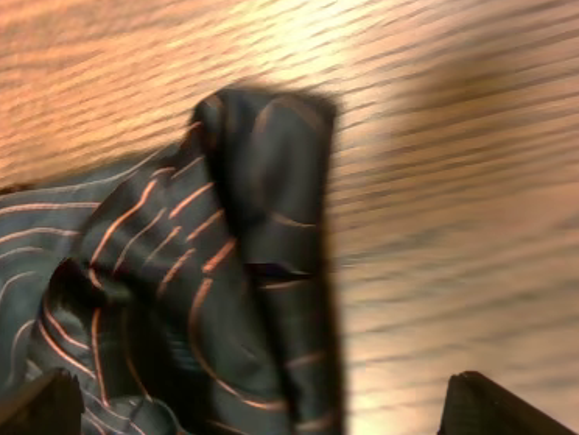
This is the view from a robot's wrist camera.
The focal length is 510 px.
1. So how far away from us is the lined fabric at x=129, y=275 in this picture? No need to be exact. Tell me briefly.
Maybe 7 inches.
2. Is the lined fabric at x=129, y=275 to the gripper's left or to its right? Tell me briefly.
Left, as far as I can tell.
